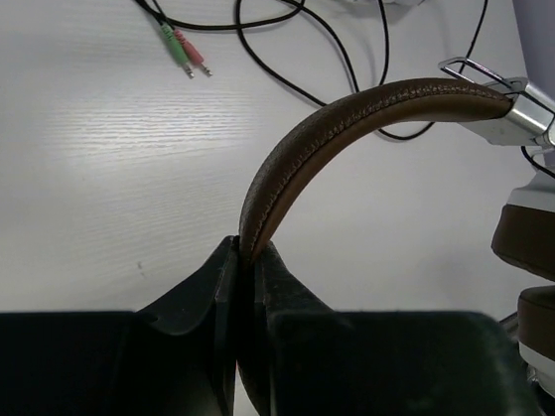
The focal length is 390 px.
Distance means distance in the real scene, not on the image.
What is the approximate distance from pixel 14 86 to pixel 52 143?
0.04m

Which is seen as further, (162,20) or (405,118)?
(162,20)

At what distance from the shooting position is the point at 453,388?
3.0 cm

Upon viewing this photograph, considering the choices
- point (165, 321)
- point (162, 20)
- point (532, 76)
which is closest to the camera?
point (165, 321)

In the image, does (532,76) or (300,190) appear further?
(532,76)

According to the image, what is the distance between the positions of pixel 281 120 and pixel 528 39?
1.757 feet

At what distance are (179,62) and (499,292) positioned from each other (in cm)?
51.6

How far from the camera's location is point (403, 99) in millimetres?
121

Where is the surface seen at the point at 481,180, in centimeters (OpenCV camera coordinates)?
(28.6, -3.9, 55.4)

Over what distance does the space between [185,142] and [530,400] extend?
320 millimetres

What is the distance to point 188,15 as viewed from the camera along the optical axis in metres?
0.34

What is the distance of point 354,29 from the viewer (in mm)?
448

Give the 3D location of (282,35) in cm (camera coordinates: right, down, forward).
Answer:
(0.5, -17.6, 39.3)

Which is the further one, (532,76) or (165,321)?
(532,76)

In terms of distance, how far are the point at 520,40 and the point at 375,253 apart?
508 millimetres

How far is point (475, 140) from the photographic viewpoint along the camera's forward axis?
0.55 metres

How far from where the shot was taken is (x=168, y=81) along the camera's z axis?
32.4 cm

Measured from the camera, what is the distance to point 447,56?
1.766ft

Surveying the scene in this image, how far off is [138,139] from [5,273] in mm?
133

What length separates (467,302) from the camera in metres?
0.51

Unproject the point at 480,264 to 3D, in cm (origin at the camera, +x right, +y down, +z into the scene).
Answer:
(27.4, 7.7, 53.5)

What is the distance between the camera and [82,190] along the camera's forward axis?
28.2cm

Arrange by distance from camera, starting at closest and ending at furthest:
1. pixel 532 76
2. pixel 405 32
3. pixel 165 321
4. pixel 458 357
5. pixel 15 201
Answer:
pixel 458 357 → pixel 165 321 → pixel 15 201 → pixel 405 32 → pixel 532 76
